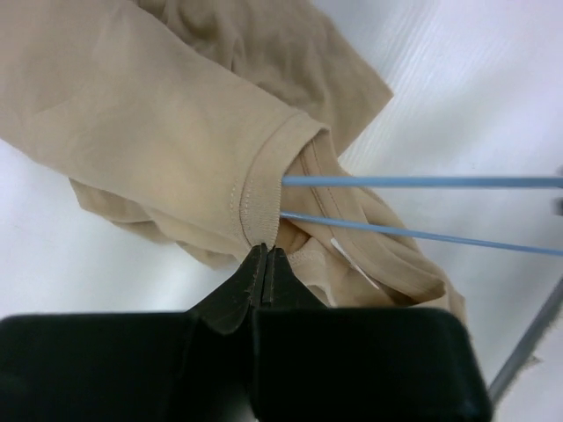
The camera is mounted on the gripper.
Query: How much distance lies between the surface at (368,197) and the small white neck label located at (350,261), point to point (meters)?
Result: 0.058
Query: From the camera's point of view, which is nearer: the small white neck label located at (350,261) or the t-shirt located at (149,123)?
Result: t-shirt
Query: Which one is closer to the lens, the surface at (312,194) or the surface at (368,197), in this image?
Result: surface at (312,194)
Query: Quick one: depth of the surface at (70,279) (meters)?
Result: 0.295
Query: Report the depth value at the surface at (213,284). In meters, please.
Result: 0.300
Query: Depth estimate for the surface at (56,177), please. In meters, please.
Result: 0.283
Query: i need the depth for the surface at (199,39)
In meters, please.
Result: 0.263
Query: What depth would a depth sensor at the camera report for the surface at (435,221) (meters)?
Result: 0.298
